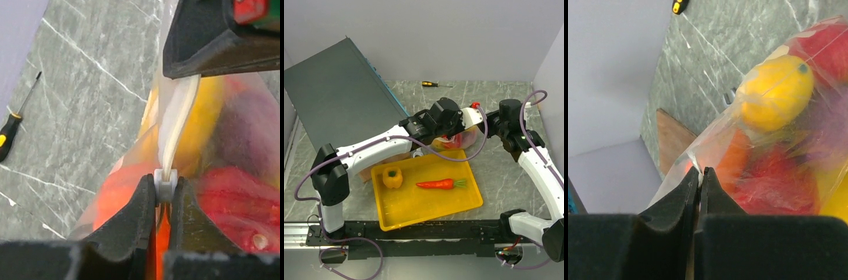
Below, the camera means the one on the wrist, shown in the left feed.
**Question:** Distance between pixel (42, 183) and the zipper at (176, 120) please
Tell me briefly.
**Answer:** Straight line: 39.2 centimeters.

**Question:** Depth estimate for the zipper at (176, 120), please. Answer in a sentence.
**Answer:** I'd say 14.1 centimeters.

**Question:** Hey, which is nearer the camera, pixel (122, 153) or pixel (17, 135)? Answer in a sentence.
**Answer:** The closer one is pixel (122, 153).

